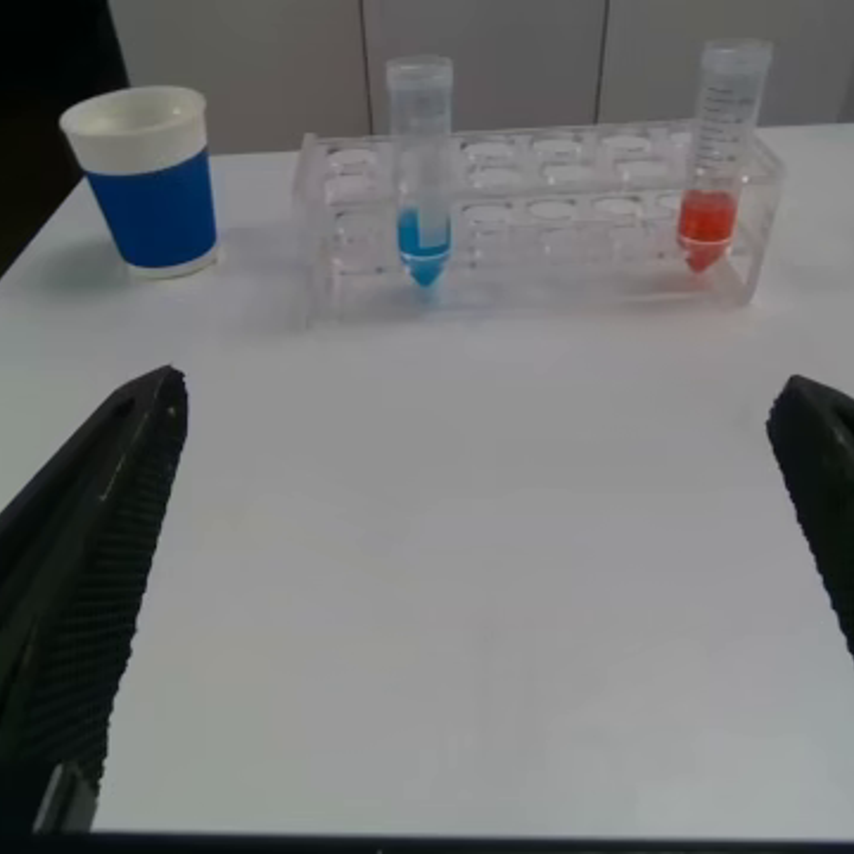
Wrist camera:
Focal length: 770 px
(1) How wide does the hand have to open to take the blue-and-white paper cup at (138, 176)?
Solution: I'd put it at 6cm.
